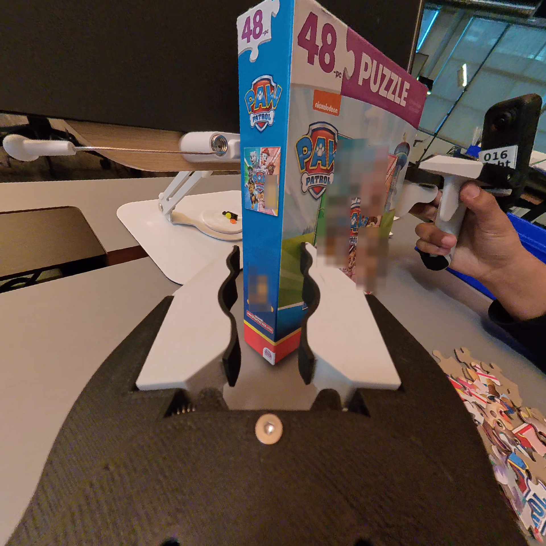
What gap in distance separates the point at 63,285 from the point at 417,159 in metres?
6.359

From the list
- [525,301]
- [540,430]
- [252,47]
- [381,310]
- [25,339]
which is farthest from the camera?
[525,301]

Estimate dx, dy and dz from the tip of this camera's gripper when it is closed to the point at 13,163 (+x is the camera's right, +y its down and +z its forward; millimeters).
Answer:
(-1584, -652, 1244)

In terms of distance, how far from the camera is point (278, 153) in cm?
11.8

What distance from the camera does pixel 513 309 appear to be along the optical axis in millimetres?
293

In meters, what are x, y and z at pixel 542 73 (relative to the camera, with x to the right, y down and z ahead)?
(5.228, -3.875, 4.449)

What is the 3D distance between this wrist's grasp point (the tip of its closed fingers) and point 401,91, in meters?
0.153

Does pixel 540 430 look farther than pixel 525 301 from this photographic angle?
No

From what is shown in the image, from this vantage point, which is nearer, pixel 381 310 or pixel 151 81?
pixel 381 310

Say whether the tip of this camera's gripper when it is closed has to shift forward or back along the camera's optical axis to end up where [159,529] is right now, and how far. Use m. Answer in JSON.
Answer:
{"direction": "back", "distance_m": 0.115}

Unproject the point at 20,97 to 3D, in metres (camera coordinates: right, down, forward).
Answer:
(-0.098, -0.068, 0.089)

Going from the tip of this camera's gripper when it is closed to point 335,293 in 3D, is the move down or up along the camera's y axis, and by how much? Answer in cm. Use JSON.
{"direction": "down", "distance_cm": 2.3}

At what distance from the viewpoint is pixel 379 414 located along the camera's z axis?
0.185 feet

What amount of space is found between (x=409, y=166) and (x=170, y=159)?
10.43 inches

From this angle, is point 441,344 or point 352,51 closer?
point 352,51

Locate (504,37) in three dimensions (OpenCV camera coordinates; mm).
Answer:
(4676, -4756, 4619)

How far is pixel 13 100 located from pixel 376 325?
0.527ft

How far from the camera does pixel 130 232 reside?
262 millimetres

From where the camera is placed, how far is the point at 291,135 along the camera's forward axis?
0.374 ft

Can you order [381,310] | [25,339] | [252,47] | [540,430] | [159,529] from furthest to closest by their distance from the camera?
[540,430], [25,339], [252,47], [381,310], [159,529]

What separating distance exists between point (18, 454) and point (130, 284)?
12.6 cm

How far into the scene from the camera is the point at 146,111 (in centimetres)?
11.9

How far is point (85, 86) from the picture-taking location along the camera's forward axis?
3.95 inches

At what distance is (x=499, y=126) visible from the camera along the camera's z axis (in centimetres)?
26.7

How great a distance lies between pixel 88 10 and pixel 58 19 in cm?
1.3

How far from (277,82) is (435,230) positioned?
274mm

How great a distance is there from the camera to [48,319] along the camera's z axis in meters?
0.172
